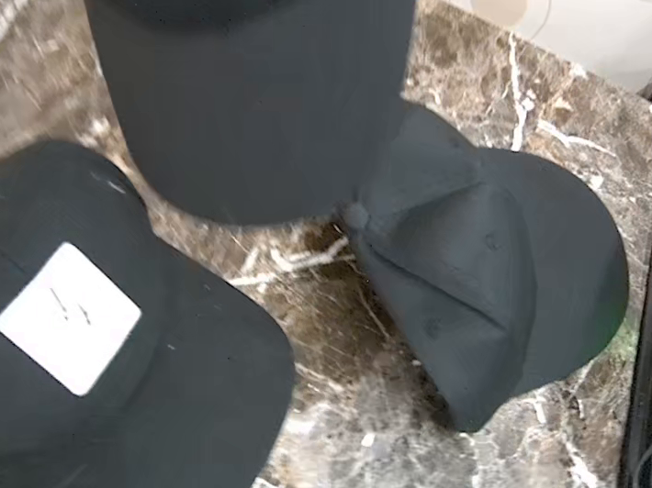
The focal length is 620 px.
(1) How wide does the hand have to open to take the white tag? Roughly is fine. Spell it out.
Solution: five centimetres
